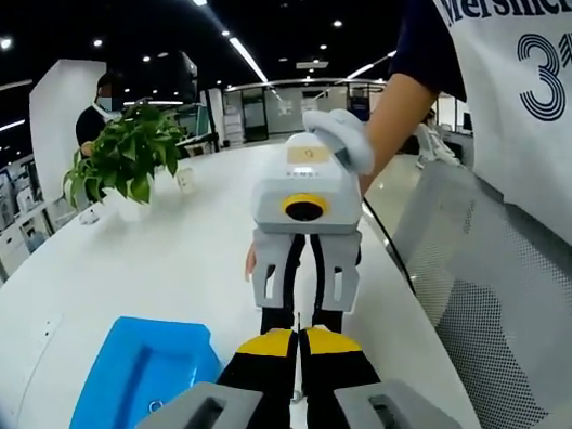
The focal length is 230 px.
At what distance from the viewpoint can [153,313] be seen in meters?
0.259

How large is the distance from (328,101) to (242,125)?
2.406 meters

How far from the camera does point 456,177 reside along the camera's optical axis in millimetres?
252

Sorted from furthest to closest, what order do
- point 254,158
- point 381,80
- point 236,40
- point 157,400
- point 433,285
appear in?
1. point 381,80
2. point 236,40
3. point 254,158
4. point 433,285
5. point 157,400

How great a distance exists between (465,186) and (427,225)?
0.086 meters

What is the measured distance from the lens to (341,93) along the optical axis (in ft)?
17.876

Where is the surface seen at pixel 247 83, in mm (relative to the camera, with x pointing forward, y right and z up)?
(5393, -1056, 3522)

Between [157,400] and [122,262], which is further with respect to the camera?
[122,262]

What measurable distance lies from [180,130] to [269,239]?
1.904ft

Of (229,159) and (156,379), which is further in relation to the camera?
(229,159)

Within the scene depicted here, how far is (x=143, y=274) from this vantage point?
0.344 m

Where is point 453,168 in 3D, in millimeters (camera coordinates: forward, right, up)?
(257, 236, 69)

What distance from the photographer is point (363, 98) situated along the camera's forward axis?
5.395 meters

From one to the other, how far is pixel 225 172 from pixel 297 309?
32.98 inches

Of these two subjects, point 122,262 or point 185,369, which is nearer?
point 185,369

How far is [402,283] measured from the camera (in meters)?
0.272

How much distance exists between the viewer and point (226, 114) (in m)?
5.687

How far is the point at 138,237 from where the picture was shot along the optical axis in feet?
1.582

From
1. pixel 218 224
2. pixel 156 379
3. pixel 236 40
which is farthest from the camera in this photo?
pixel 236 40

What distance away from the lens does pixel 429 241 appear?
0.290 metres

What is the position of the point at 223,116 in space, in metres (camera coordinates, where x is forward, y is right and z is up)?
(5.702, -1.710, 2.690)

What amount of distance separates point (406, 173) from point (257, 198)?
390.9cm

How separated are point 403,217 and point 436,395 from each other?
276 millimetres
